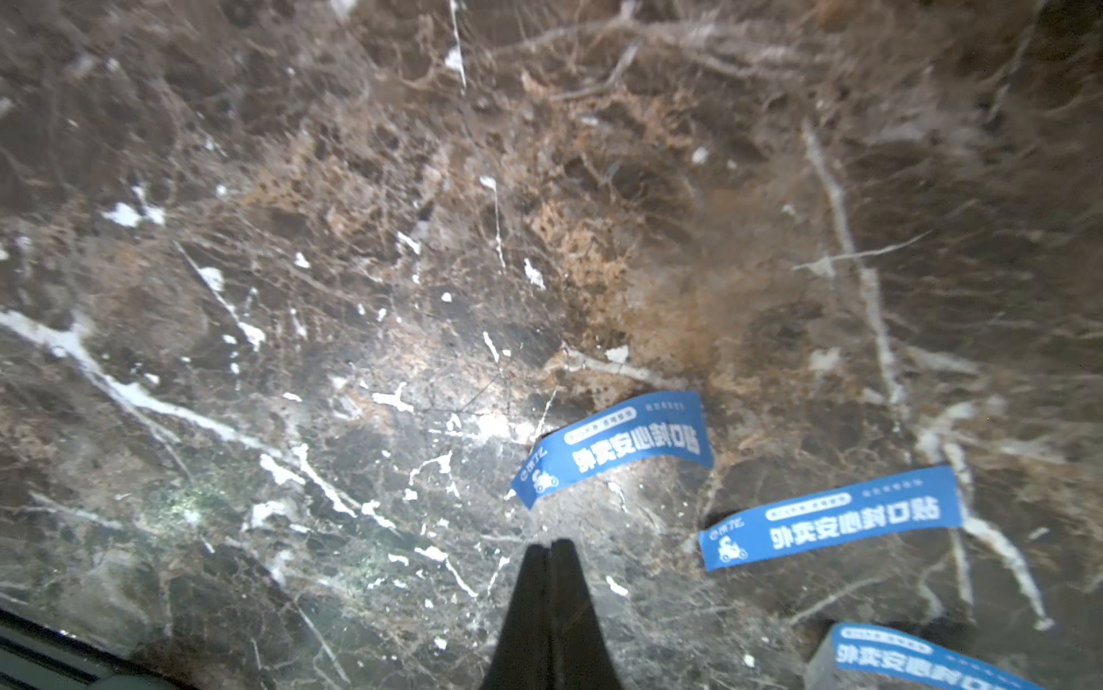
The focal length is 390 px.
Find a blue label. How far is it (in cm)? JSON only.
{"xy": [656, 425], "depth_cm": 12.4}
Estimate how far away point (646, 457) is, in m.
0.130
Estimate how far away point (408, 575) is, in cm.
16.0
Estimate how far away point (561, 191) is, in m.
0.114
